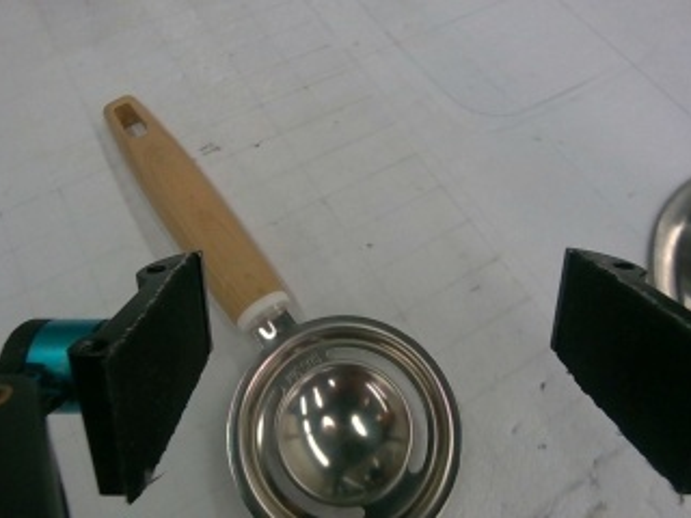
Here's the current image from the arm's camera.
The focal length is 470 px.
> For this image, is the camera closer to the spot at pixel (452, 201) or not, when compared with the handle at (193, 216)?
no
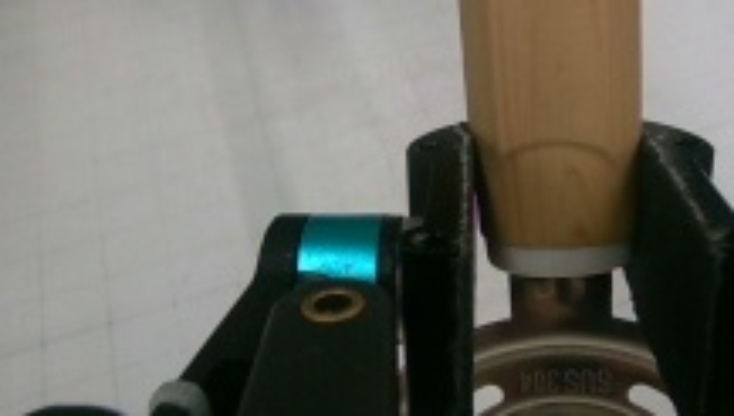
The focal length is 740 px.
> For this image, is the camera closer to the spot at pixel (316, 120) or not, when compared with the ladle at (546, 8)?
no
